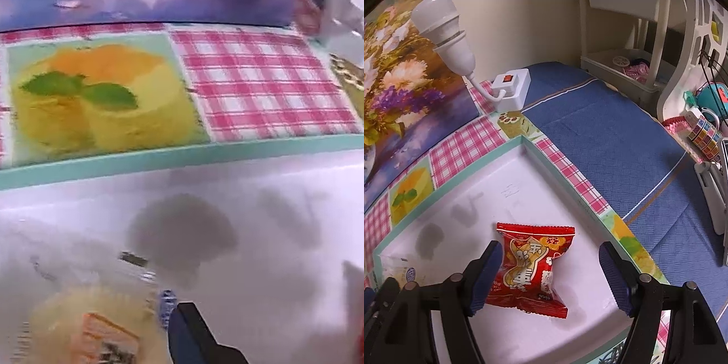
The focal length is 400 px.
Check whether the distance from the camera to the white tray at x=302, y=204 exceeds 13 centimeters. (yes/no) yes
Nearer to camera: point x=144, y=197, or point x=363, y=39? point x=144, y=197
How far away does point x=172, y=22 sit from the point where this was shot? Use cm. 30
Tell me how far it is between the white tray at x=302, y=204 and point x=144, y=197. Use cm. 10
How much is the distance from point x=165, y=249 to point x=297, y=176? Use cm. 10
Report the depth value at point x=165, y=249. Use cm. 20
